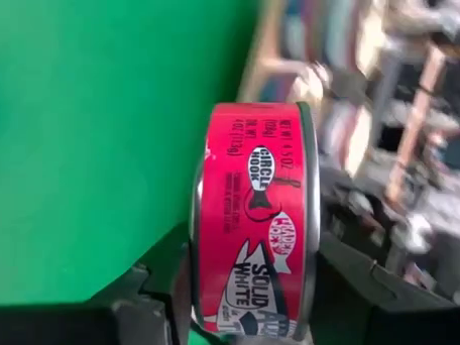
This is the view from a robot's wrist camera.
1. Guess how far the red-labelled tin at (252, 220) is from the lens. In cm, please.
8.4
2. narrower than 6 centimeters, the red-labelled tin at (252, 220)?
yep
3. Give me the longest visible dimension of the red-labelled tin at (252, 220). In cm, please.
6.8
